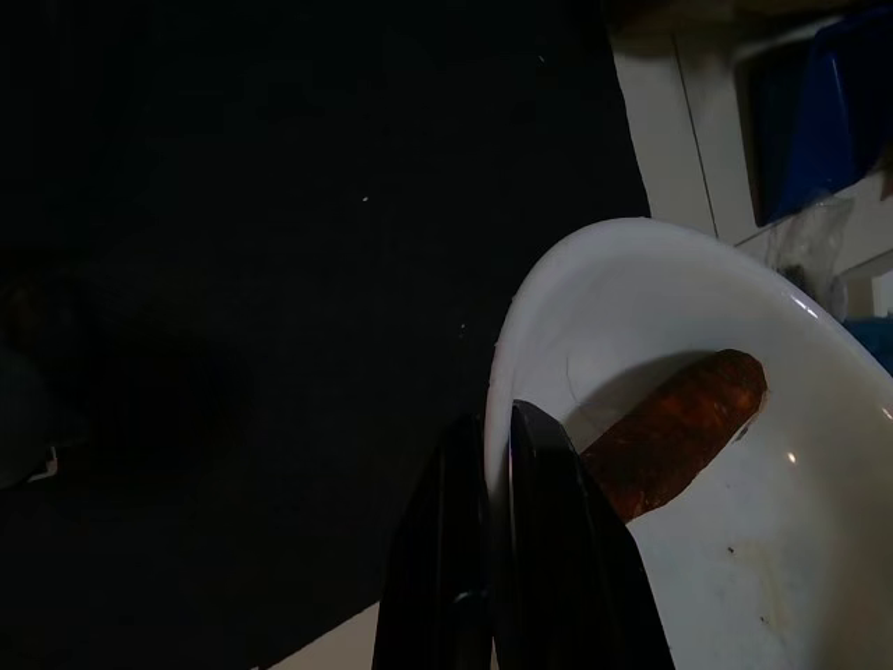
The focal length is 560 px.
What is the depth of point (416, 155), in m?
0.617
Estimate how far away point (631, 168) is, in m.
0.765
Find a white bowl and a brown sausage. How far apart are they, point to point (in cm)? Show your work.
White bowl: pixel (726, 560), depth ≈ 15.2 cm
Brown sausage: pixel (677, 426), depth ≈ 13.6 cm
Difference across the image ≈ 4.5 cm
Depth difference = 15.2 - 13.6 = 1.6 cm
Distance = √(difference across the image² + depth difference²) = √(4.5² + 1.6²) = 4.8 cm
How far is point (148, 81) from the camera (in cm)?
51.4
